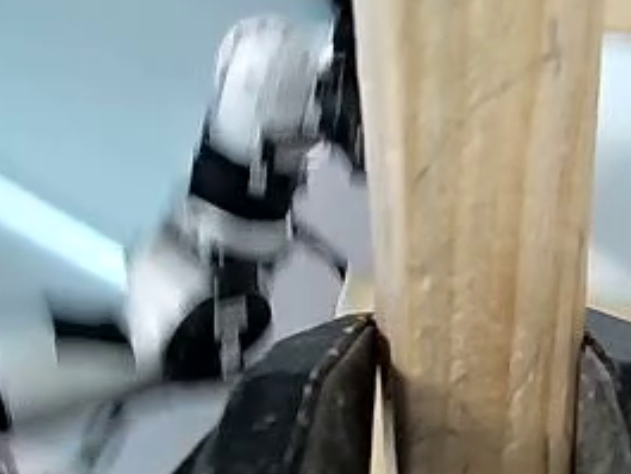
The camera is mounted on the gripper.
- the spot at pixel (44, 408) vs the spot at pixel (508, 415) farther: the spot at pixel (44, 408)
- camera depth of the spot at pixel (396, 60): 0.077 m
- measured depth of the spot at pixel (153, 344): 0.413 m
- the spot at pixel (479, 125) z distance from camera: 0.076 m
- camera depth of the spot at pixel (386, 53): 0.077 m
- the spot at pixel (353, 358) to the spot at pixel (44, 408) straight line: 0.346 m
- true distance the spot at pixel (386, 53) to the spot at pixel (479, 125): 0.012 m
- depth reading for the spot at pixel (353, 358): 0.082 m
